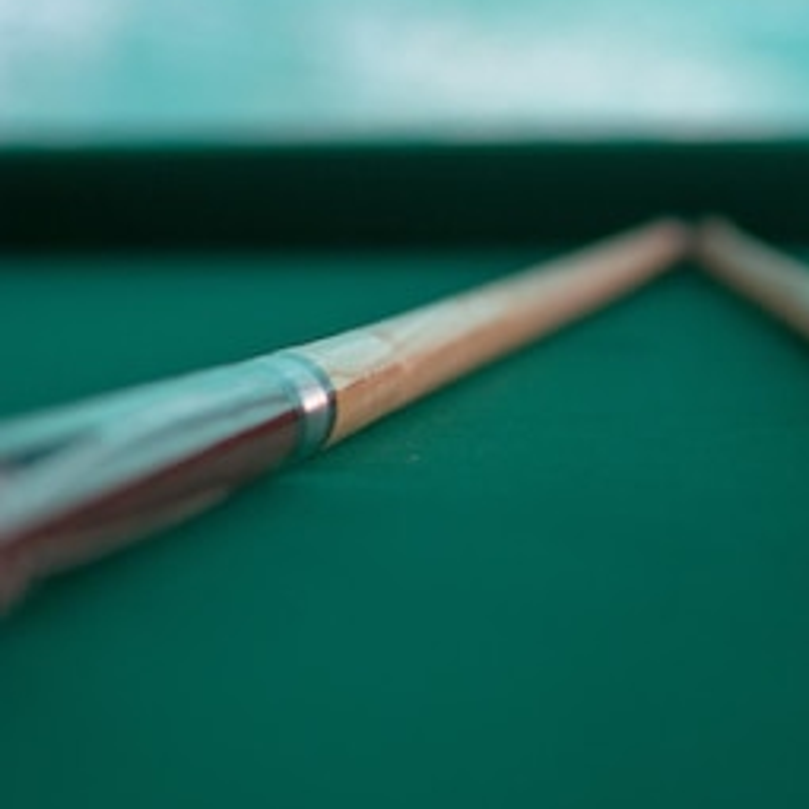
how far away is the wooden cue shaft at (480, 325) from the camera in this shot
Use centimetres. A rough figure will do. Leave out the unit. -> 61
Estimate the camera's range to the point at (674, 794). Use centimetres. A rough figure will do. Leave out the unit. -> 34
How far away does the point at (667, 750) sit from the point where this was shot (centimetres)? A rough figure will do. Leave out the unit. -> 35
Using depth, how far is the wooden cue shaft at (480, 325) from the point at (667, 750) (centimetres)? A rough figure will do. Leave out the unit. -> 28
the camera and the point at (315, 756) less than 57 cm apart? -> yes
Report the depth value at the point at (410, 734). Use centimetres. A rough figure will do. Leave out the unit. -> 35
